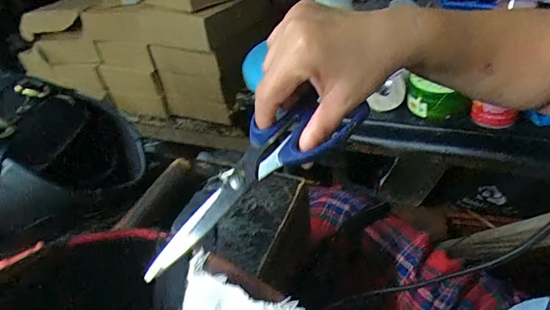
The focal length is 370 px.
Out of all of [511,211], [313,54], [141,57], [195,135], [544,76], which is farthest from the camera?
[195,135]

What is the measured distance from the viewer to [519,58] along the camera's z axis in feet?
0.998

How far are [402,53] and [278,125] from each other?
101mm

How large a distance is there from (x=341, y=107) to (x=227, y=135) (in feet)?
2.674

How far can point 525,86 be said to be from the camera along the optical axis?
323 mm

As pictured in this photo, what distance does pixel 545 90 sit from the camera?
0.327 m

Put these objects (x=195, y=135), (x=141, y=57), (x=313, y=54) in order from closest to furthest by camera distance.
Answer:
(x=313, y=54), (x=141, y=57), (x=195, y=135)

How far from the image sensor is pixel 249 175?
26.0cm

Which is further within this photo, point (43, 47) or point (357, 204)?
point (43, 47)

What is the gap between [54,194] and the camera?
12.48 inches

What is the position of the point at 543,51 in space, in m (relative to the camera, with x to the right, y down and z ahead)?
(0.219, -0.085, 0.303)

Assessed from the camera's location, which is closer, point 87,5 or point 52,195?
point 52,195

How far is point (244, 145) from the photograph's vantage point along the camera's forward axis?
3.526 ft

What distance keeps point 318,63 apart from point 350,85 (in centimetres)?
2.7

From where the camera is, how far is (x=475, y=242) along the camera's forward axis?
755mm

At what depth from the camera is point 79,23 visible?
3.533ft

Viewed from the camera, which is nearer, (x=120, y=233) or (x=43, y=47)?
(x=120, y=233)

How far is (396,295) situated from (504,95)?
0.244 meters

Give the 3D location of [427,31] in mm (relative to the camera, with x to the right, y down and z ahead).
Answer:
(110, -89, 269)

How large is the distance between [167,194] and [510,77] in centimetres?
32.8

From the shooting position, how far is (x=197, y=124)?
3.635ft

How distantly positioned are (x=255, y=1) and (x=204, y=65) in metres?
0.296

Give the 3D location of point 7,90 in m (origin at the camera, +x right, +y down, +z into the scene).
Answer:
(-0.235, -0.056, 0.328)
